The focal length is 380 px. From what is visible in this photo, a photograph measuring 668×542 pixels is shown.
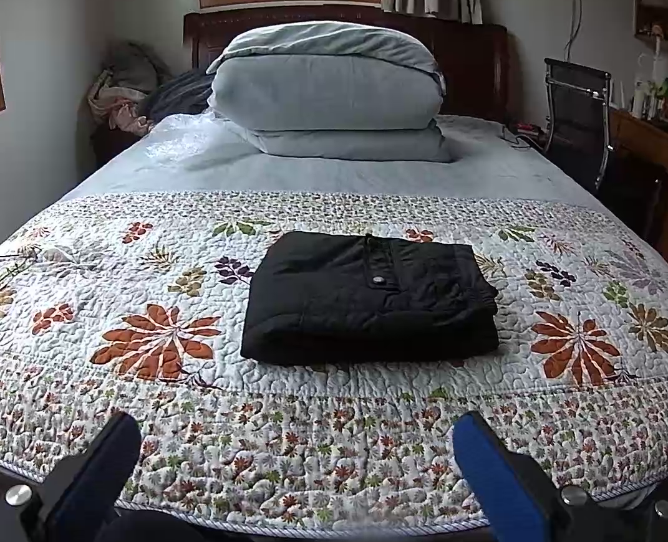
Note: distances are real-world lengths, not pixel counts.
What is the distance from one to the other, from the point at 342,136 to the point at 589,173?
3.641 ft

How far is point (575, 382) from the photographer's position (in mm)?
431

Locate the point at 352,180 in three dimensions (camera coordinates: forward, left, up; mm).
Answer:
(1035, -52, 247)

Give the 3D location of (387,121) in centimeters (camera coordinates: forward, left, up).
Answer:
(111.0, -16.8, 45.9)

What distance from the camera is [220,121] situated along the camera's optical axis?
1.248m

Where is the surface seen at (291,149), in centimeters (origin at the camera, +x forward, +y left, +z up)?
(117.2, 12.8, 38.6)

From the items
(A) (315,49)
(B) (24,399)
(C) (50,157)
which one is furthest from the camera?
(C) (50,157)

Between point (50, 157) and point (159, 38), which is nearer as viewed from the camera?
point (50, 157)

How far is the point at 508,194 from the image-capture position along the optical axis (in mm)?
989

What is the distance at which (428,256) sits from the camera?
551 millimetres

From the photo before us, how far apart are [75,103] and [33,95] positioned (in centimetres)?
34.8

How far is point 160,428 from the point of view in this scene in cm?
34.9

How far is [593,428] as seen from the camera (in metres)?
0.367

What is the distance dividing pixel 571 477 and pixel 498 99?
209.9 centimetres

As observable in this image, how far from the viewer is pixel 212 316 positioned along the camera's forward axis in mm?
519

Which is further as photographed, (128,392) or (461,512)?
(128,392)

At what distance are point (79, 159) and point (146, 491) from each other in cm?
200.4

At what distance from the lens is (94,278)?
0.576 meters

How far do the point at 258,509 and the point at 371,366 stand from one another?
0.721 ft

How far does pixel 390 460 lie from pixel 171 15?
240.2 cm

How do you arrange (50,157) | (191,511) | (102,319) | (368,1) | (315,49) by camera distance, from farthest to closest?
(368,1)
(50,157)
(315,49)
(102,319)
(191,511)

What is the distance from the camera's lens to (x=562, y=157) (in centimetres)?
155.8

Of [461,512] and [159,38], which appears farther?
[159,38]
